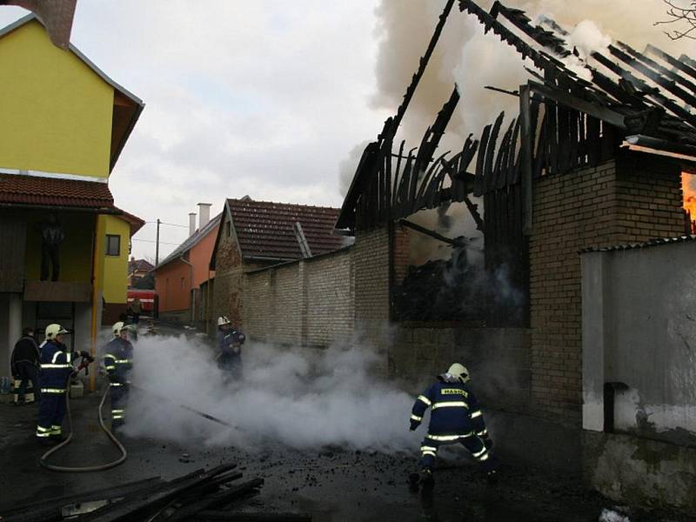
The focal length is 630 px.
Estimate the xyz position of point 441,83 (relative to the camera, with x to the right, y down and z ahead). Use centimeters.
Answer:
(185, -352, 1252)

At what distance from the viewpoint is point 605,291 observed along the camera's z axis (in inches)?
239

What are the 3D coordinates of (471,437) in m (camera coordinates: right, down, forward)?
(1.30, 1.86, 6.70)

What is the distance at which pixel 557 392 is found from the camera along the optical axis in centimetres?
673

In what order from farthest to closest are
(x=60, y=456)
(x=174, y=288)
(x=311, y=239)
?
(x=174, y=288), (x=311, y=239), (x=60, y=456)

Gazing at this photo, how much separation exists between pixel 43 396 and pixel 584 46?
8529 mm

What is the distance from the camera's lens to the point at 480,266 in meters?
8.67

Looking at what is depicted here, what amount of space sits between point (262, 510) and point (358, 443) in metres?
2.97

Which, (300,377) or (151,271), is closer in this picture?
(300,377)

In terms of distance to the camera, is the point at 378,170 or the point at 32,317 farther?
the point at 32,317

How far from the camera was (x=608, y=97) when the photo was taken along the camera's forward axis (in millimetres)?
6867

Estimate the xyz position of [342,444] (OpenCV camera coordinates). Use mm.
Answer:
(-77, 2479, 8570)

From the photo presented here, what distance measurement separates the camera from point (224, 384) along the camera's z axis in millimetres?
11969

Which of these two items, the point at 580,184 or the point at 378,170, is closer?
the point at 580,184

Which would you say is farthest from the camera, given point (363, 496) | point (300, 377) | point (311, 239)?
point (311, 239)

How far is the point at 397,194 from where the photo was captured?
10.4 metres

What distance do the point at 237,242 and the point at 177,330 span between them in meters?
8.34

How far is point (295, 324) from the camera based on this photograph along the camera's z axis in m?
15.0

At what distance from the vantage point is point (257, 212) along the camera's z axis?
21859mm

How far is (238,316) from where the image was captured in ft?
64.3

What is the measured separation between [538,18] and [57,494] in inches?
324

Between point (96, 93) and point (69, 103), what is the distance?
2.20 ft

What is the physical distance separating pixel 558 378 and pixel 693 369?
66.6 inches
